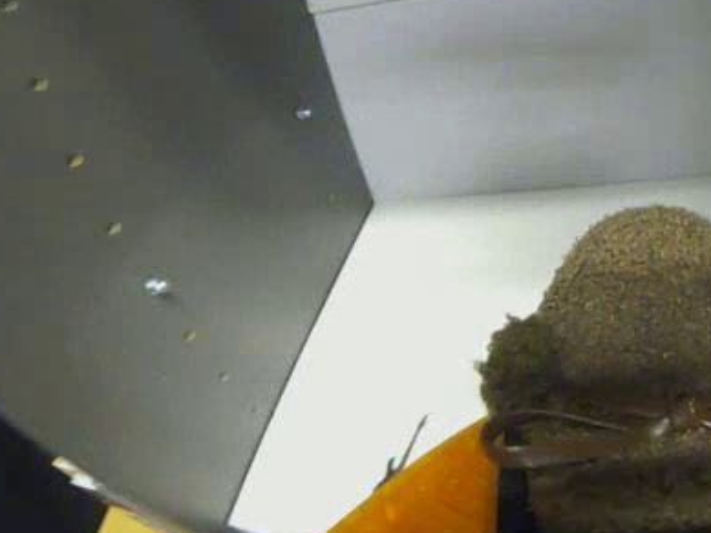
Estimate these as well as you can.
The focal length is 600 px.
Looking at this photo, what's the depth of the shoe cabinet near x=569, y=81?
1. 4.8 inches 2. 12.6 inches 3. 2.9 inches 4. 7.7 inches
2.

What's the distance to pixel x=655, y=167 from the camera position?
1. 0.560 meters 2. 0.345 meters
2.

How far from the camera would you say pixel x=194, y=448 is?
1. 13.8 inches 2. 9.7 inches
2.

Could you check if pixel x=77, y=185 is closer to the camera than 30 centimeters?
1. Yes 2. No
1.

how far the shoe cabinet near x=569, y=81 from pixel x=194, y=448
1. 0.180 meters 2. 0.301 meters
2.

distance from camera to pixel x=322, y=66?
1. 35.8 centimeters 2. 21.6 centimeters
1.

